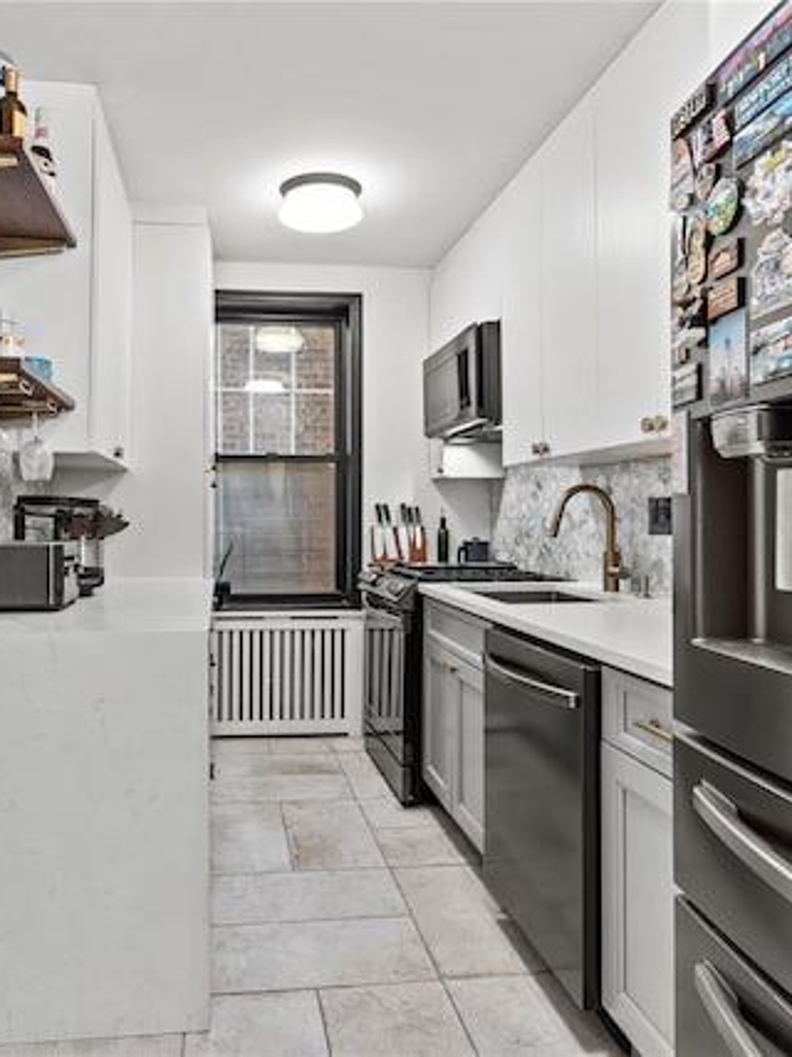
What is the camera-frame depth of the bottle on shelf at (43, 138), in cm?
235.4
